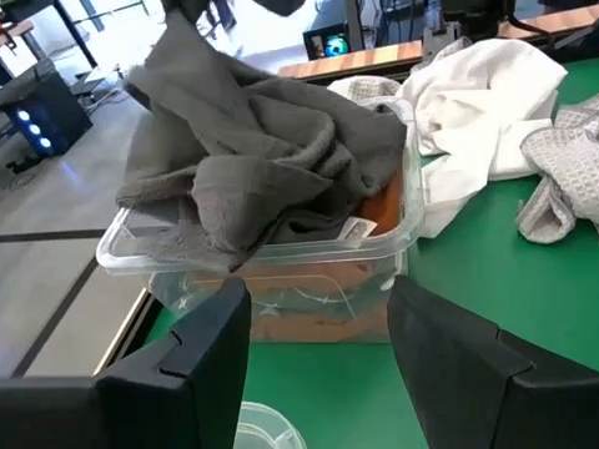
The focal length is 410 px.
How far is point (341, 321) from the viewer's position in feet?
1.14

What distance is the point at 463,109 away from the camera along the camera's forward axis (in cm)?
51.2

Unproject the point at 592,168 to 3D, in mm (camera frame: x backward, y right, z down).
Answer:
(-361, 254, -48)

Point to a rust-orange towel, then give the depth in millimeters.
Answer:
[384, 205], 301 millimeters

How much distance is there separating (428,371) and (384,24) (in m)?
2.78

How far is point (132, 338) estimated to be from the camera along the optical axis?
0.43 metres

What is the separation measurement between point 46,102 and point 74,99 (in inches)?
11.05

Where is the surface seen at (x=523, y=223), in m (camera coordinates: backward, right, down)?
(-0.396, 0.214, 0.000)

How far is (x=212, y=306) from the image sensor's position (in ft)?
0.28

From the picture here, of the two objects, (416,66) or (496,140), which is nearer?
(496,140)

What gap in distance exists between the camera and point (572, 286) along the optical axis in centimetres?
35.6

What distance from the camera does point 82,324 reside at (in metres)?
1.68

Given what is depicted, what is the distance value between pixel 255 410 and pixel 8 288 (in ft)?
7.78

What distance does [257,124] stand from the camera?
0.967ft

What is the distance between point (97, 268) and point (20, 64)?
2.43 metres

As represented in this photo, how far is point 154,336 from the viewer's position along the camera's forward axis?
0.44m

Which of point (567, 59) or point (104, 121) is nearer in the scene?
point (567, 59)

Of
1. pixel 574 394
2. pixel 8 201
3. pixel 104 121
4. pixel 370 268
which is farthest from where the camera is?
pixel 104 121
